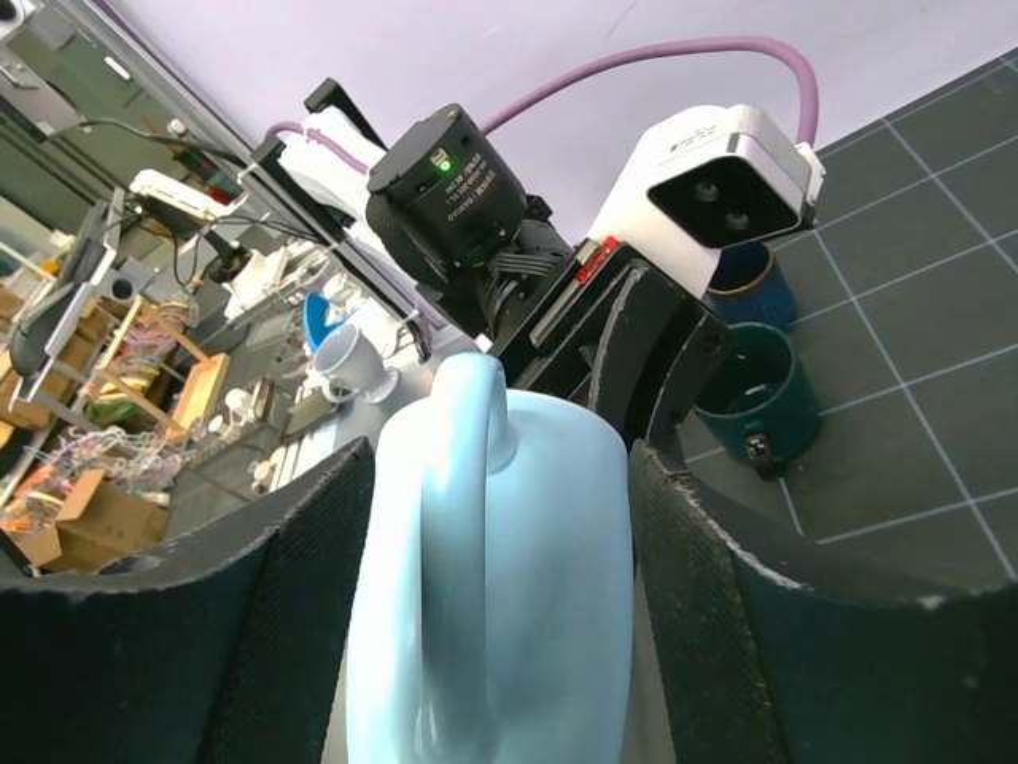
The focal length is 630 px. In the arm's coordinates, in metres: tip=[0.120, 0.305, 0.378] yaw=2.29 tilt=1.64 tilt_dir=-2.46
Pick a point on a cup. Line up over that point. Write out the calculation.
Cup: pixel (751, 389)
Where the gripper would land: (499, 456)
Offset right in the image ≈ 0.030 m
Offset up in the image ≈ 0.278 m
Image right, in the arm's axes = (cos(yaw), sin(yaw)) = (cos(2.29), sin(2.29)) = (-0.659, 0.752)
Image up, in the arm's axes = (-sin(yaw), cos(yaw)) = (-0.752, -0.659)
Move = offset right · image right + offset up · image up = 0.030 · (-0.659, 0.752) + 0.278 · (-0.752, -0.659) = (-0.229, -0.161) m
Goal = tip + move = (0.120, 0.305) + (-0.229, -0.161) = (-0.109, 0.144) m
Distance to move = √((-0.229)² + (-0.161)²) = 0.280 m
Lined up already (within 0.02 m)? 0.280 ≥ 0.02, so no
